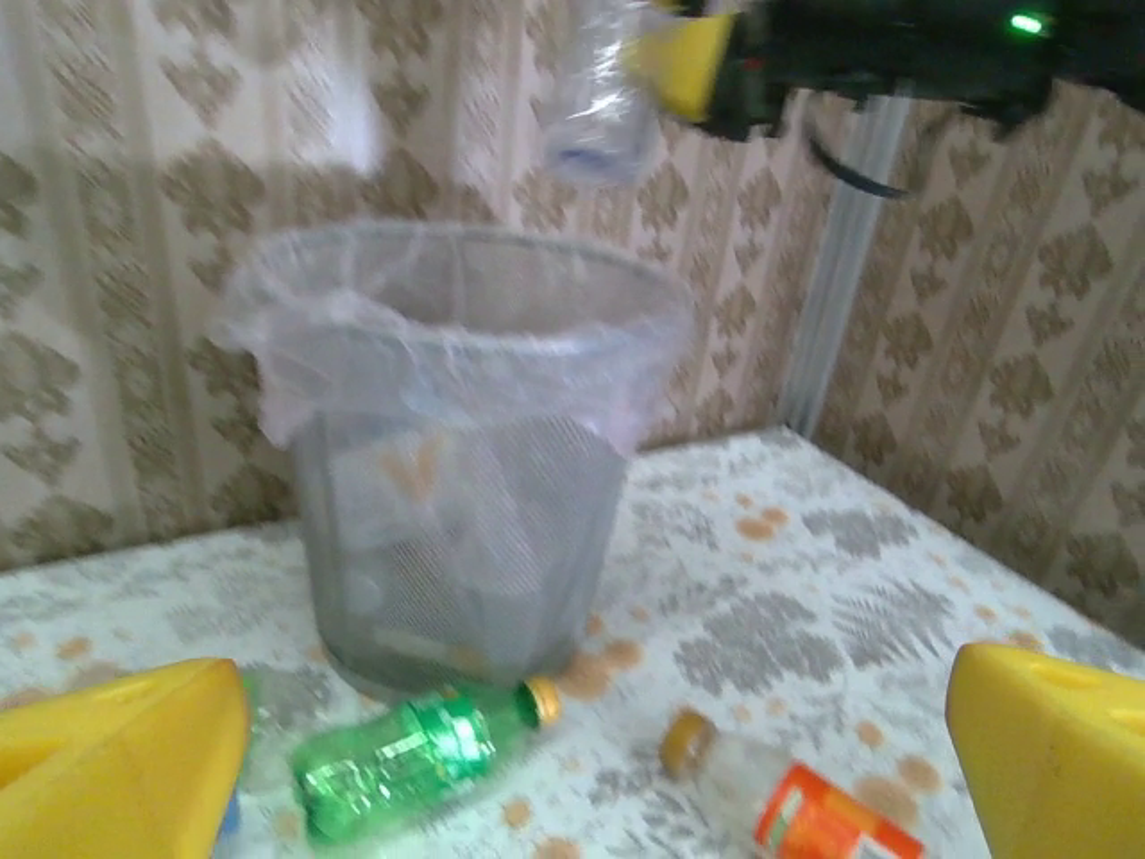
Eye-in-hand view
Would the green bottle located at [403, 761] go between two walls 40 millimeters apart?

no

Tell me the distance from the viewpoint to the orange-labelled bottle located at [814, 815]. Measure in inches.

14.0 inches

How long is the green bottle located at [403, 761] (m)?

0.157 meters

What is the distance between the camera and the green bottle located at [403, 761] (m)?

0.384 meters

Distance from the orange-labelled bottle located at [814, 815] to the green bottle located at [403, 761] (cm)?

22.1 centimeters

